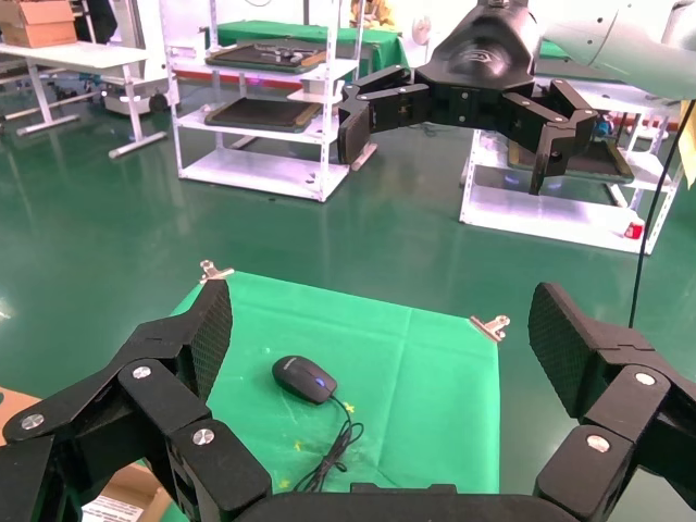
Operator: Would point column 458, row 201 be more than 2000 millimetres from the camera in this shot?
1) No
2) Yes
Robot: 2)
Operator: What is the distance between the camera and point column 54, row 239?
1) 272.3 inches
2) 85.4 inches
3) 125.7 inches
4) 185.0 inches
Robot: 2)
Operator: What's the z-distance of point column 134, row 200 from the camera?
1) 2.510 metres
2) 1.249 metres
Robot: 1)
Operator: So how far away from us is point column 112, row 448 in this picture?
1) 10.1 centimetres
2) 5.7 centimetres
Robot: 1)
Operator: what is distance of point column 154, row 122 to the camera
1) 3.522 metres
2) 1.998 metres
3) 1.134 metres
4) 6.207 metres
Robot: 1)
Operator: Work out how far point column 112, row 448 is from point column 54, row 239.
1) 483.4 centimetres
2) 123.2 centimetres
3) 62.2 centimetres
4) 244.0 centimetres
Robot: 4)
